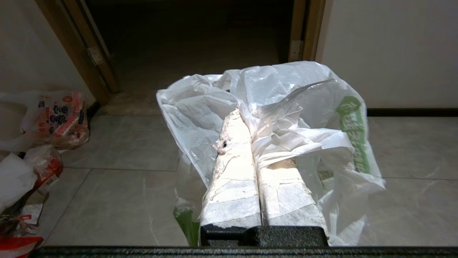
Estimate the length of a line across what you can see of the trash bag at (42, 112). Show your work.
Actual size ≈ 24.5 cm
Opposite edges: (41, 91), (44, 143)
Size in pixels = √((44 − 41)² + (143 − 91)²) = 52 px
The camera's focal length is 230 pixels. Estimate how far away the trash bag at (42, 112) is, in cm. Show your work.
Distance from the camera = focal length × actual size ÷ size in pixels = 230 × 24.5 ÷ 52 = 108.4 cm
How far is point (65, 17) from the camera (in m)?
1.105
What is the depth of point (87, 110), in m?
1.297
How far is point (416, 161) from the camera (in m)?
0.938
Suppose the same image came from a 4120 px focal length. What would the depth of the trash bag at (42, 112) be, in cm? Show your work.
Distance from the camera = focal length × actual size ÷ size in pixels = 4120 × 24.5 ÷ 52 = 1941.2 cm
